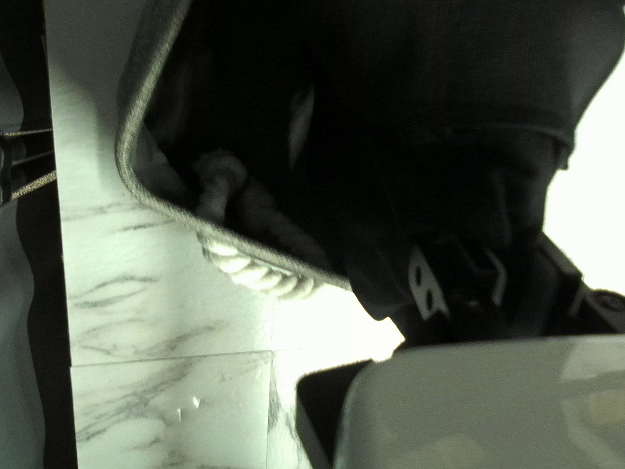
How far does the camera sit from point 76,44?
0.296 meters

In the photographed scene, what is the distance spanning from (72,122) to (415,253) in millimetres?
262

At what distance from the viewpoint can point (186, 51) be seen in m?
0.301

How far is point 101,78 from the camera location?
305 mm

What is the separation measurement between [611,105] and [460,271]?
0.404 meters

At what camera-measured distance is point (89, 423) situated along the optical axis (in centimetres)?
35.3

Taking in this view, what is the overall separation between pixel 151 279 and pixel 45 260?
7.9 centimetres

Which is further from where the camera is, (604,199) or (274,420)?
(604,199)

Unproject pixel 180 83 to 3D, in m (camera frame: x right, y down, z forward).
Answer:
(-0.086, -0.099, 0.304)

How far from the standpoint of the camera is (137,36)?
9.50 inches

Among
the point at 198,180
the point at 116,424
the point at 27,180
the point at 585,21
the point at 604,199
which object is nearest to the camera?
the point at 585,21

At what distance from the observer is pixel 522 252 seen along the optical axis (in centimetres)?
13.3

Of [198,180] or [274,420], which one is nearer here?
[198,180]

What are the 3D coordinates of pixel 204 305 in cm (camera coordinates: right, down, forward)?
(-8.5, 5.5, 36.1)

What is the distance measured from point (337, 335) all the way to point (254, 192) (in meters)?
0.154

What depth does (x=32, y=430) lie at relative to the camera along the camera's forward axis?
13.56 inches

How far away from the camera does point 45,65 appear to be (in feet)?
1.044

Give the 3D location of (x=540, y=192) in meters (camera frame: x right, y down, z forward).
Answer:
(0.068, -0.013, 0.145)

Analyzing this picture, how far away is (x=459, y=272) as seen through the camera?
125mm

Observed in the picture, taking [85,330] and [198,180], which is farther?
[85,330]

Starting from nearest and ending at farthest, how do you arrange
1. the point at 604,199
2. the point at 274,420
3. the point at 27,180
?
the point at 27,180
the point at 274,420
the point at 604,199

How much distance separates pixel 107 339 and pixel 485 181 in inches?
12.00

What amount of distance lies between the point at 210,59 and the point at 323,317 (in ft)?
0.718
